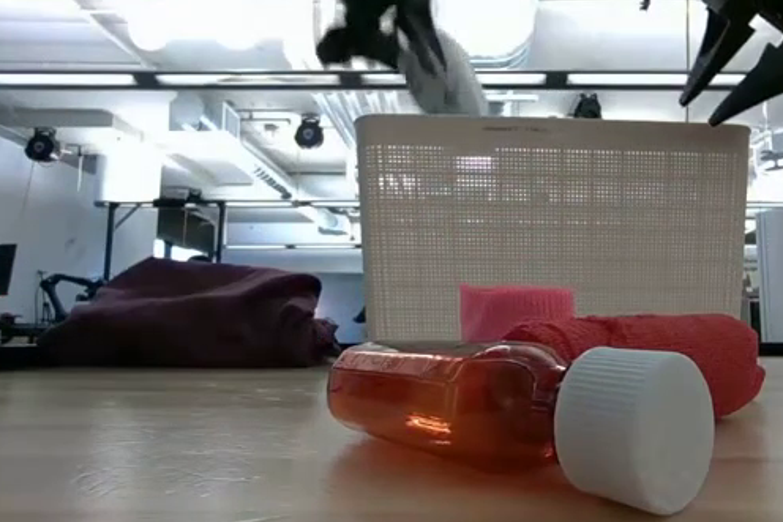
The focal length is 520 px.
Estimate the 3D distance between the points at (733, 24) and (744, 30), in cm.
0.9
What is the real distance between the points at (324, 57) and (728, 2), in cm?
40.3
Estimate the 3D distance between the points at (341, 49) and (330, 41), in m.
0.013
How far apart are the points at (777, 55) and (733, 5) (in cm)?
6.7
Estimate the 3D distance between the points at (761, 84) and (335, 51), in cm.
41.3
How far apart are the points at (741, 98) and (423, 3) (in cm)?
31.5
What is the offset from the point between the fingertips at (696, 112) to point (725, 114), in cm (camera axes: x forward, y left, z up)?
-1.0, -1.8, -0.5
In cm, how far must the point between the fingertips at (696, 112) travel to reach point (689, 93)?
2.4
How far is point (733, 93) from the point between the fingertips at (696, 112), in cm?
3.0
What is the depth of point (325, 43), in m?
0.559
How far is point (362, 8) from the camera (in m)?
0.540
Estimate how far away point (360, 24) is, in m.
0.537
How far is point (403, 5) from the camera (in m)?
0.492
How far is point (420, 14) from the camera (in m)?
0.523
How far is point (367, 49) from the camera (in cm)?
54.1
